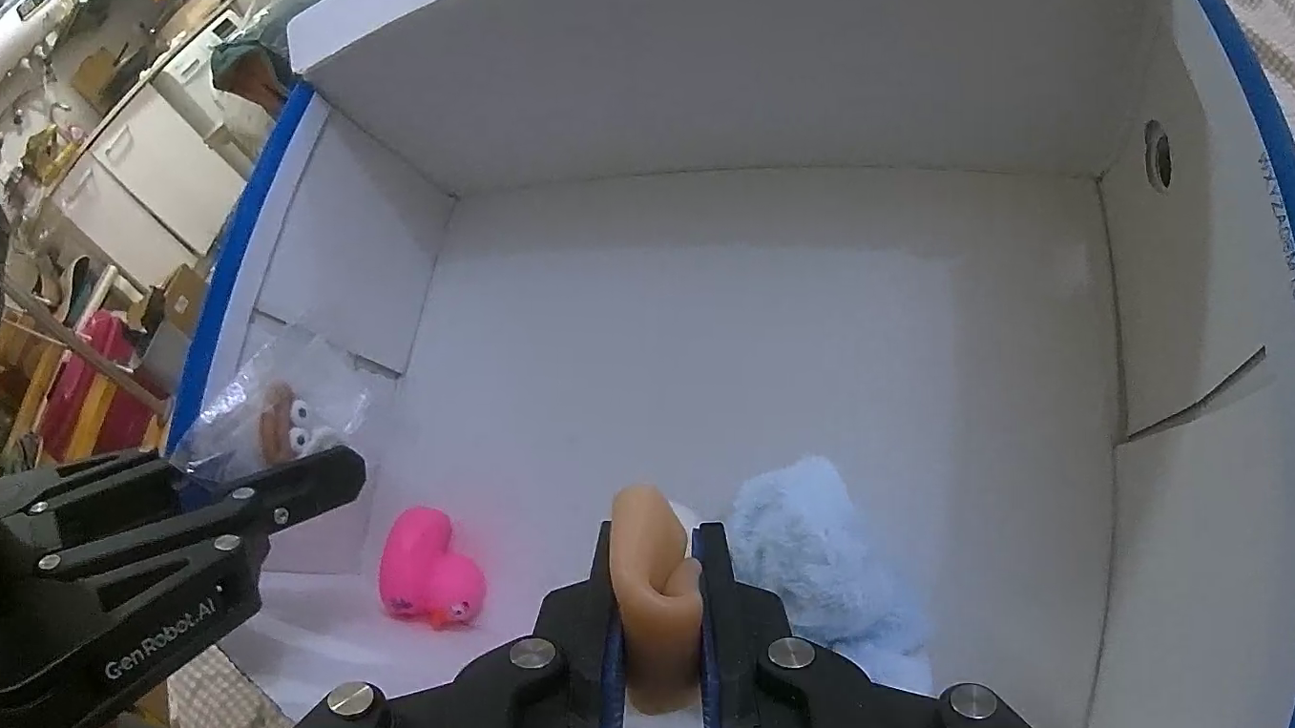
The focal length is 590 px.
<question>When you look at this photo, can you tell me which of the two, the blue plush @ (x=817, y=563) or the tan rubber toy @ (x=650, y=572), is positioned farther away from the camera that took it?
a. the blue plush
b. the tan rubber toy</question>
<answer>a</answer>
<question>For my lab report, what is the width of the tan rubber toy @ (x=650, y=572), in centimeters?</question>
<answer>1.4 cm</answer>
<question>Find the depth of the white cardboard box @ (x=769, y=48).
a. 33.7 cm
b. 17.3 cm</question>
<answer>b</answer>
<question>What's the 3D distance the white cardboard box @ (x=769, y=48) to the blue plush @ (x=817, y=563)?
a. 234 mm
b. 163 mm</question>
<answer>b</answer>
